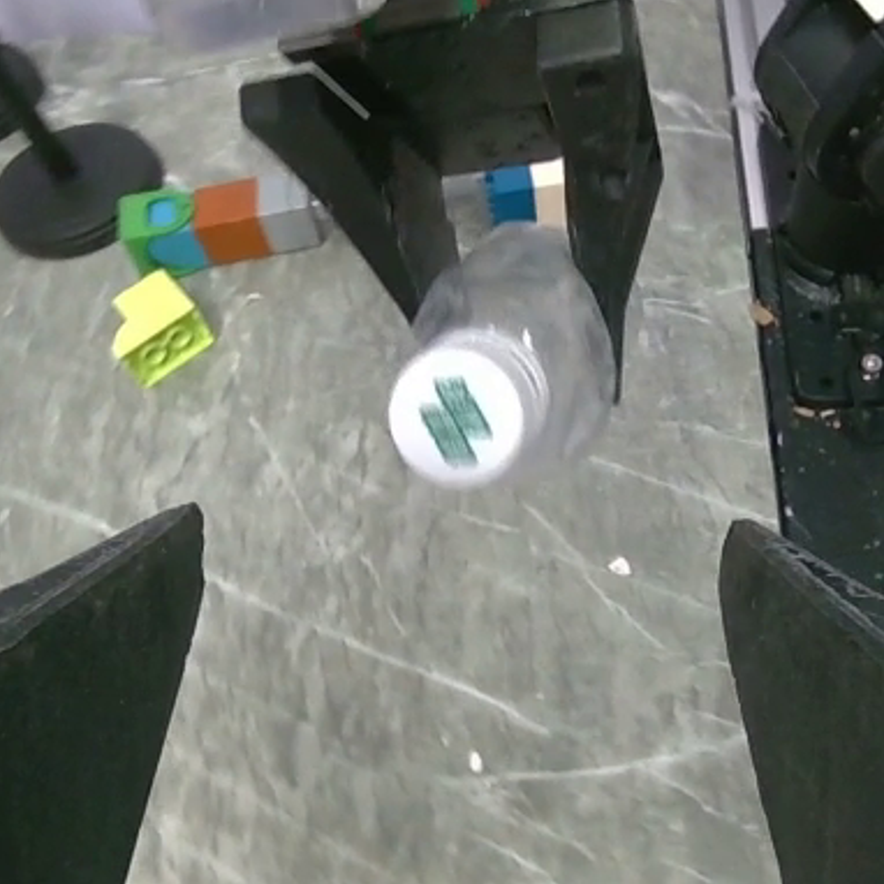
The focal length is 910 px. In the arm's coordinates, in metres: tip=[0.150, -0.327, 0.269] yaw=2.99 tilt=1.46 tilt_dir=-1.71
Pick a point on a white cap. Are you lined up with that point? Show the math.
White cap: pixel (466, 408)
Spot straight below the gripper: (565, 823)
Error right in the picture ≈ -0.002 m
Error up in the picture ≈ 0.036 m
Picture right, in the arm's axes = (cos(yaw), sin(yaw)) = (cos(2.99), sin(2.99)) = (-0.989, 0.151)
Picture up, in the arm's axes = (-sin(yaw), cos(yaw)) = (-0.151, -0.989)
Move = error right · picture right + error up · picture up = -0.002 · (-0.989, 0.151) + 0.036 · (-0.151, -0.989) = (-0.003, -0.036) m
Goal = tip + move = (0.150, -0.327) + (-0.003, -0.036) = (0.147, -0.363) m
Length of the move = √((-0.003)² + (-0.036)²) = 0.036 m
Lined up (within 0.02 m)? 0.036 ≥ 0.02, so no
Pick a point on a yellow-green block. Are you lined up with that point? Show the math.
Yellow-green block: pixel (163, 332)
Spot straight below the gripper: (565, 823)
Error right in the picture ≈ -0.205 m
Error up in the picture ≈ 0.241 m
Picture right, in the arm's axes = (cos(yaw), sin(yaw)) = (cos(2.99), sin(2.99)) = (-0.989, 0.151)
Picture up, in the arm's axes = (-sin(yaw), cos(yaw)) = (-0.151, -0.989)
Move = error right · picture right + error up · picture up = -0.205 · (-0.989, 0.151) + 0.241 · (-0.151, -0.989) = (0.166, -0.269) m
Goal = tip + move = (0.150, -0.327) + (0.166, -0.269) = (0.316, -0.596) m
Length of the move = √(0.166² + (-0.269)²) = 0.316 m
Lined up (within 0.02 m)? 0.316 ≥ 0.02, so no
